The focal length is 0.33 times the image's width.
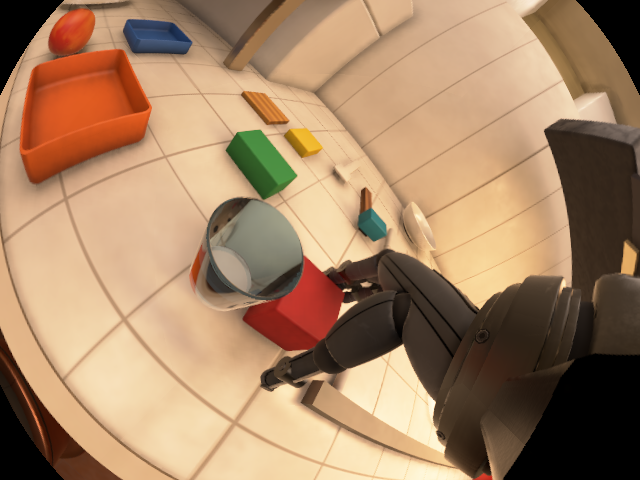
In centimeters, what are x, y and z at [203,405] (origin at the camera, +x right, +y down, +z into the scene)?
(-7.5, 10.7, 9.2)

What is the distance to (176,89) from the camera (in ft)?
0.588

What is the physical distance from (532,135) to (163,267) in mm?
842

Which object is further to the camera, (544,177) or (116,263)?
(544,177)

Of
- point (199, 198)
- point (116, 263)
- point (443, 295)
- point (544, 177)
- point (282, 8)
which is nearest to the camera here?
point (443, 295)

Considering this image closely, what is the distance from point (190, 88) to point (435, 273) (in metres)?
0.338

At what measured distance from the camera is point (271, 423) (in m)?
0.115

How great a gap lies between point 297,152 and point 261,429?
0.343 metres

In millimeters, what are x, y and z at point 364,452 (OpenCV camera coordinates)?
(49, 236, 146)

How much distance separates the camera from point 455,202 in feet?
1.841

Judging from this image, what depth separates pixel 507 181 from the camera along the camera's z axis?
0.450 meters

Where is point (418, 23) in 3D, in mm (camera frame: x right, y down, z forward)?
(285, -626, 329)

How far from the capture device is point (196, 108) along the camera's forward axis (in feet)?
0.638

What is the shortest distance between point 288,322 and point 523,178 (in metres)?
0.751

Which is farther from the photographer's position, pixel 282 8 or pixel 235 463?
pixel 282 8

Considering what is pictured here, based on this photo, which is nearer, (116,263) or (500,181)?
(116,263)

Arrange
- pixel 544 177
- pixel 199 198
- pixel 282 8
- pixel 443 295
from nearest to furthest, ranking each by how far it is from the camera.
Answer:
pixel 443 295 < pixel 199 198 < pixel 282 8 < pixel 544 177

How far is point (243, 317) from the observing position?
14.4cm

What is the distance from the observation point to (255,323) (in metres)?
0.138

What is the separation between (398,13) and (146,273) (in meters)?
0.725

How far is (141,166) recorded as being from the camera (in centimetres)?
12.6

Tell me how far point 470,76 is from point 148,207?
2.437 ft

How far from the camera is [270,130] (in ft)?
0.943
